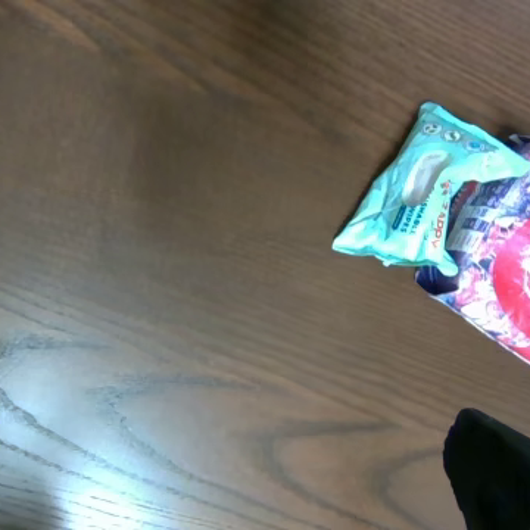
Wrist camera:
hand move to the teal packet = Right by 151 millimetres, then up by 2 millimetres, then forward by 236 millimetres
